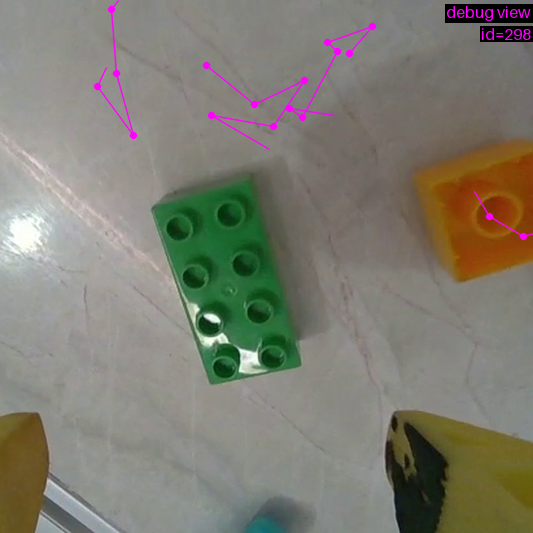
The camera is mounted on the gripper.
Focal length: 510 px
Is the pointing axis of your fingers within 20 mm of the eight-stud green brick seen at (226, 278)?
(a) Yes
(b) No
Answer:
a
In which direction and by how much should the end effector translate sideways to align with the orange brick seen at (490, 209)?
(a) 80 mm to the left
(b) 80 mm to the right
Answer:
b
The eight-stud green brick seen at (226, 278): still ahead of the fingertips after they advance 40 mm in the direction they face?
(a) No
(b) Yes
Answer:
b
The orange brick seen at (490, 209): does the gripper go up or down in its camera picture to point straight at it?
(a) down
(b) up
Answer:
b
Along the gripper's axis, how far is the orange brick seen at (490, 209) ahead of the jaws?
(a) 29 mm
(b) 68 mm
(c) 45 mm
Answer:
b
